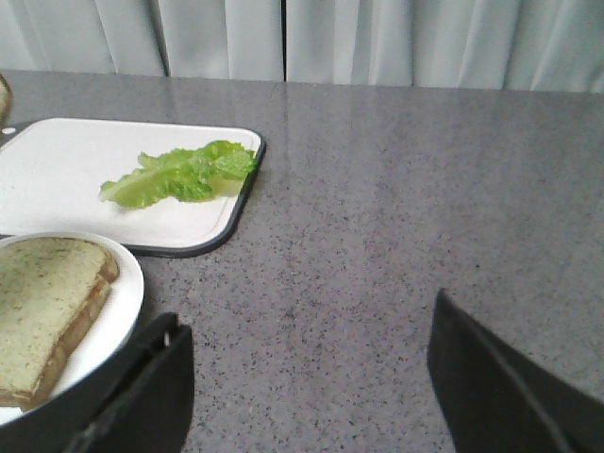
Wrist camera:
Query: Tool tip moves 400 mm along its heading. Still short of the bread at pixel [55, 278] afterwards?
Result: No
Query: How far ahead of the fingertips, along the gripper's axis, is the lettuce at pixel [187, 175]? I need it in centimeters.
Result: 36 cm
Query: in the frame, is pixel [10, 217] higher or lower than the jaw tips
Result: Higher
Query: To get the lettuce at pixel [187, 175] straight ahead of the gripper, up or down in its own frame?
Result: Down
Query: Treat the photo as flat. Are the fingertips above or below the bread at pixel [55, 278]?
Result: Below
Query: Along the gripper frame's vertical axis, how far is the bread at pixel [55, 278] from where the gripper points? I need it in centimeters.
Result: 10 cm down
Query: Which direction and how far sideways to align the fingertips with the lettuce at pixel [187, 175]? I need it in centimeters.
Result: 12 cm left
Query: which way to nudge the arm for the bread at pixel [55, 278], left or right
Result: Left
